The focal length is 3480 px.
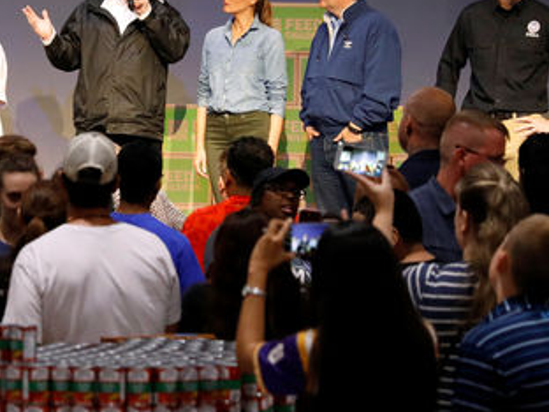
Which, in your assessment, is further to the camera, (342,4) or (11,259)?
(342,4)

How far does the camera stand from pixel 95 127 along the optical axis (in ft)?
64.3

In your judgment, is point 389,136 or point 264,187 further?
point 389,136

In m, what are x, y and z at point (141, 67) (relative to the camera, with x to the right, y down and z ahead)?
(-0.74, -0.77, 19.28)

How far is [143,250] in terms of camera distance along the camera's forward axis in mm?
9469

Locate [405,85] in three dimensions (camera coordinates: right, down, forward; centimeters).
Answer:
(88, -81, 2333)

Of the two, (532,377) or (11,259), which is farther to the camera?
(11,259)

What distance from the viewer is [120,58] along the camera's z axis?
1930 cm

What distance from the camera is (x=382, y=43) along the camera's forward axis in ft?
62.3

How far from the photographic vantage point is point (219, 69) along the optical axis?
2022 centimetres

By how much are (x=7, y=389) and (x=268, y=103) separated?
12.5m

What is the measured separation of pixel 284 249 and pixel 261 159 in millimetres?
4609

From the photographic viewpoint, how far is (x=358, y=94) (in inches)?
765

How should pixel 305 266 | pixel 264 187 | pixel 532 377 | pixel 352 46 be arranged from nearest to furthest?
pixel 532 377 → pixel 305 266 → pixel 264 187 → pixel 352 46

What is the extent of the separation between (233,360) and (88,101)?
11451 mm

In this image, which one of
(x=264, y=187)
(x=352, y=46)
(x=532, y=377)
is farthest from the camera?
(x=352, y=46)

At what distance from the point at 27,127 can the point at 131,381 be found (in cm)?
1584

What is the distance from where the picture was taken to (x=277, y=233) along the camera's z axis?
27.0ft

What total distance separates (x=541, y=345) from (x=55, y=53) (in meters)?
11.7

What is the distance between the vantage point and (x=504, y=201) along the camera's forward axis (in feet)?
30.9

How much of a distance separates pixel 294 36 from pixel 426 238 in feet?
35.8

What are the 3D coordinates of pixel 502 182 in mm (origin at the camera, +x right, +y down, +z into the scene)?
(624, -65, 9565)

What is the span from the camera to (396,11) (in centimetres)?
2328
